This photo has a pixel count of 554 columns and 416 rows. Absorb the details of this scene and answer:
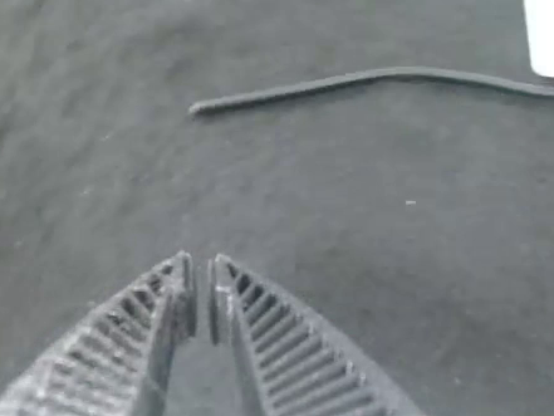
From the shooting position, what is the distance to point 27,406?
3.34 inches

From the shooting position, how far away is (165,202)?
16.8 centimetres

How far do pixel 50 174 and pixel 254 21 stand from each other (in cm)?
8.1

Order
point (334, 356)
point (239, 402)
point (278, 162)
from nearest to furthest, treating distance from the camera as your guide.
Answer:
point (334, 356)
point (239, 402)
point (278, 162)

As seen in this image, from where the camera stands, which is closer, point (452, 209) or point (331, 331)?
point (331, 331)

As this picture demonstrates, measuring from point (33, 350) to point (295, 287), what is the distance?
0.07 meters

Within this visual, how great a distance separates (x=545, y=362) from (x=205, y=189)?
10.3 centimetres

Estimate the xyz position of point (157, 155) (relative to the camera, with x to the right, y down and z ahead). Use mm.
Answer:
(-37, -16, 173)

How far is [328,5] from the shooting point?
189mm

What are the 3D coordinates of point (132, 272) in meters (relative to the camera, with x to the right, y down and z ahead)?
(-0.041, 0.018, 0.162)

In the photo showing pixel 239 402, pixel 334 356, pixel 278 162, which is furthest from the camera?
pixel 278 162

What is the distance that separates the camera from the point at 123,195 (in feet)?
0.55

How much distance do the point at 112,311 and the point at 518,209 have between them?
11.8cm

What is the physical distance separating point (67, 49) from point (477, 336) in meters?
0.15

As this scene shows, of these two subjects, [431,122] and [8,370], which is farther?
[431,122]

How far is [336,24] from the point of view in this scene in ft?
0.61

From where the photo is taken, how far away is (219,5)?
0.19 m

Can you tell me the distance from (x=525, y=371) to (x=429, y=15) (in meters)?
0.11

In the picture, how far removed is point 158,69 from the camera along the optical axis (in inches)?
7.15

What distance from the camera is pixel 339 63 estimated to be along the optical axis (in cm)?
18.2

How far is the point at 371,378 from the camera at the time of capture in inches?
3.67

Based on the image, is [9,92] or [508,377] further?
[9,92]

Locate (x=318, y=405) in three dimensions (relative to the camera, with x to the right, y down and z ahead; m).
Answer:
(0.006, 0.031, 0.091)
